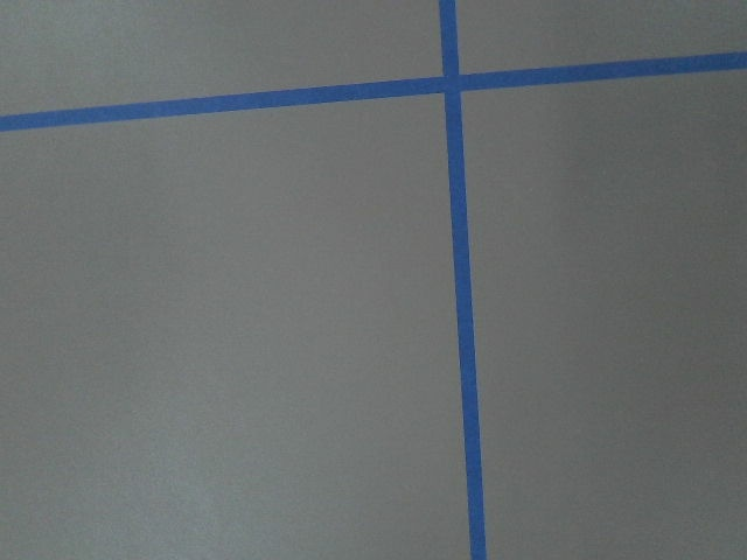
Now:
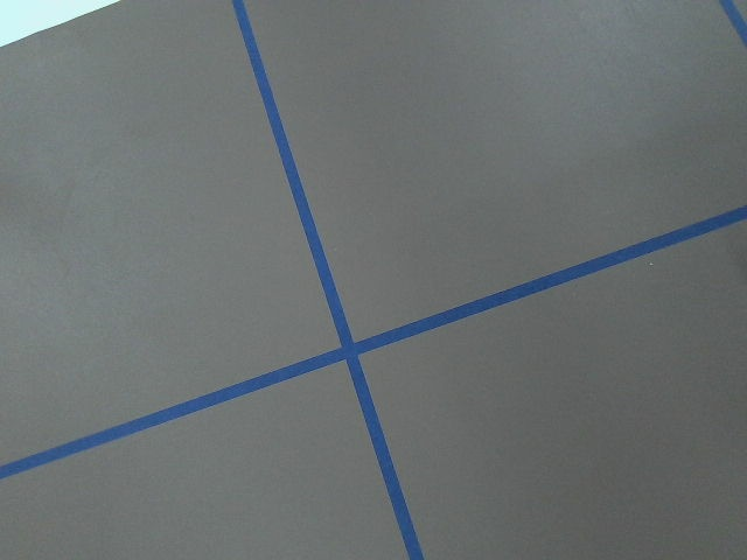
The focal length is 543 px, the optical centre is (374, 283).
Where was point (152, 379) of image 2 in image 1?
[194, 57]
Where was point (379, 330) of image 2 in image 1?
[494, 69]
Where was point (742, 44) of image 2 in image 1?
out of view
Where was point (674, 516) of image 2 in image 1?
out of view
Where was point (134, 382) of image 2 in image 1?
[171, 55]
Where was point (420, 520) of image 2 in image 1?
[479, 300]
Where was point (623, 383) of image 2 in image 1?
out of view
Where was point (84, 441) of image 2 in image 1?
[100, 113]
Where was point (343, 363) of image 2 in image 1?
[440, 96]
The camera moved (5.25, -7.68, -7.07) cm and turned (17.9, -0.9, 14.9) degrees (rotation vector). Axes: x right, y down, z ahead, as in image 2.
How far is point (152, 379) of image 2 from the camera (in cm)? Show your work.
In image 1: (194, 57)
Lens distortion: small
Without the rotation = (194, 57) rotated by (-17.9, 0.9, -14.9) degrees = (187, 285)
Parallax in y = 285 - 379 = -94 px
Pixels from centre = 285 - 283 = 2 px
Depth = (focal length * move down - pixels from centre * move ahead) / parallax = (543 * (-7.68) - 2 * (-7.07)) / (-94) = (-4170.24 - (-14.14)) / (-94) = -4156.1 / (-94) = 44.2 cm
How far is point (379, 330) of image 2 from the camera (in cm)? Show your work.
In image 1: (494, 69)
Lens distortion: small
Without the rotation = (494, 69) rotated by (-17.9, 0.9, -14.9) degrees = (460, 224)
Parallax in y = 224 - 330 = -106 px
Pixels from centre = 224 - 283 = -59 px
Depth = (focal length * move down - pixels from centre * move ahead) / parallax = (543 * (-7.68) - (-59) * (-7.07)) / (-106) = (-4170.24 - 417.13) / (-106) = -4587.37 / (-106) = 43.3 cm
